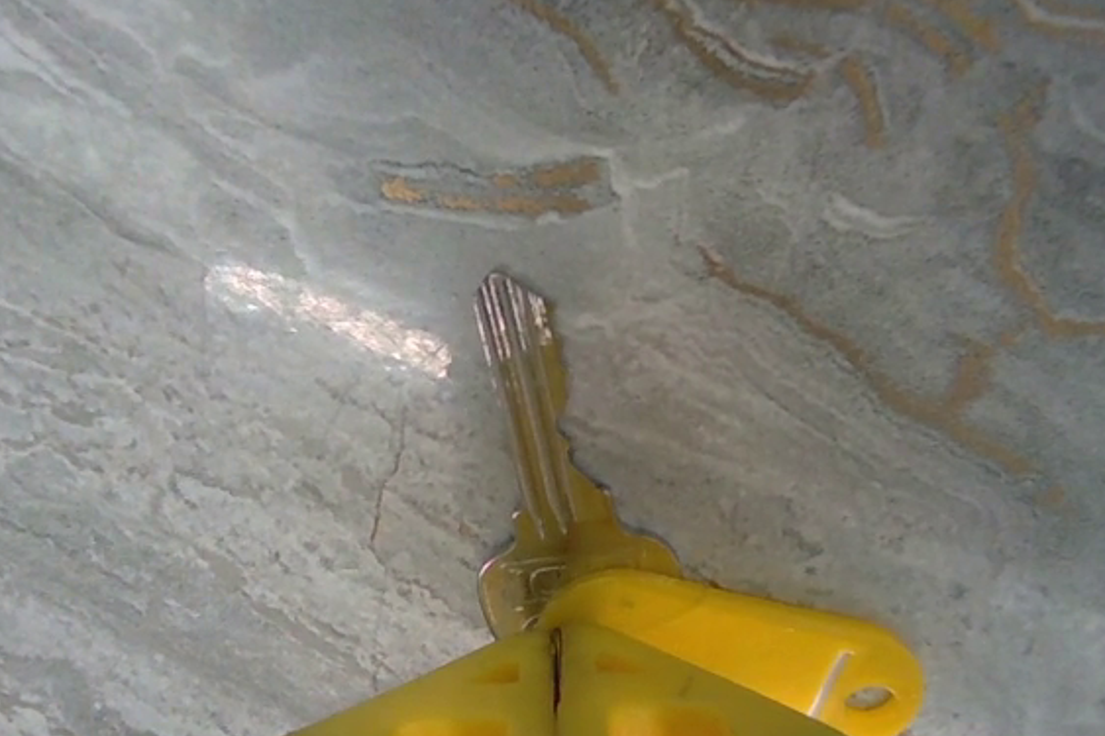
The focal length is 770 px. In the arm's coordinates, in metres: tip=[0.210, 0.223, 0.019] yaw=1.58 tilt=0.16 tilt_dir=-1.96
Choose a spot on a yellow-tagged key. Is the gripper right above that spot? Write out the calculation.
Yellow-tagged key: pixel (542, 436)
Spot straight below the gripper: (564, 628)
Error right in the picture: about -0.002 m
Error up in the picture: about 0.029 m
Picture right, in the arm's axes = (cos(yaw), sin(yaw)) = (cos(1.58), sin(1.58)) = (-0.009, 1.000)
Picture up, in the arm's axes = (-sin(yaw), cos(yaw)) = (-1.000, -0.009)
Move = error right * picture right + error up * picture up = -0.002 * (-0.009, 1.000) + 0.029 * (-1.000, -0.009) = (-0.029, -0.002) m
New position = tip + move = (0.210, 0.223) + (-0.029, -0.002) = (0.181, 0.221) m
Length of the move = sqrt((-0.029)^2 + (-0.002)^2) = 0.029 m
Lined up (within 0.02 m)? 0.029 >= 0.02, so no
